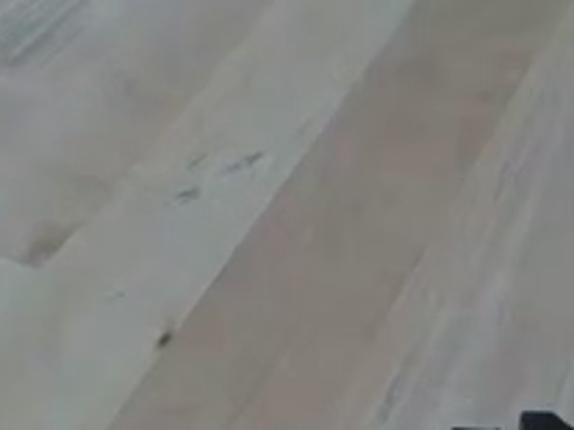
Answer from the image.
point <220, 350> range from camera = 22.6 cm.
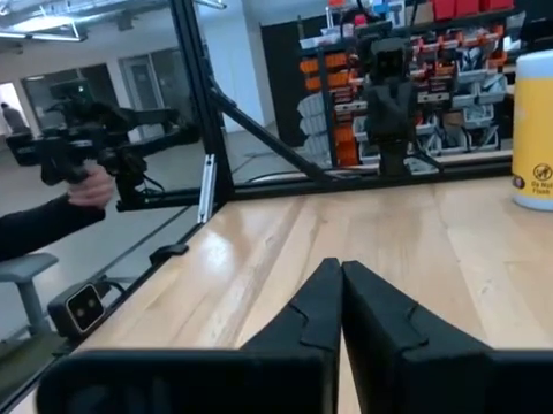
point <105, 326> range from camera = 45.1 cm.
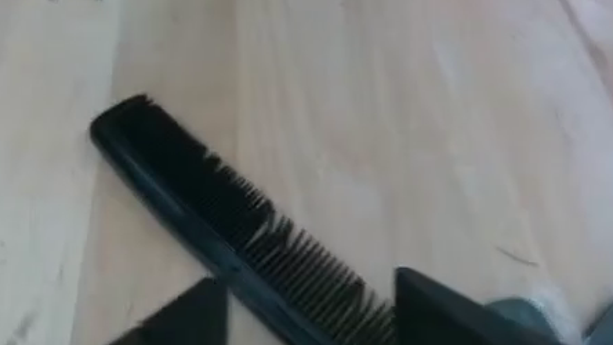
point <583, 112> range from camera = 17.4 cm.
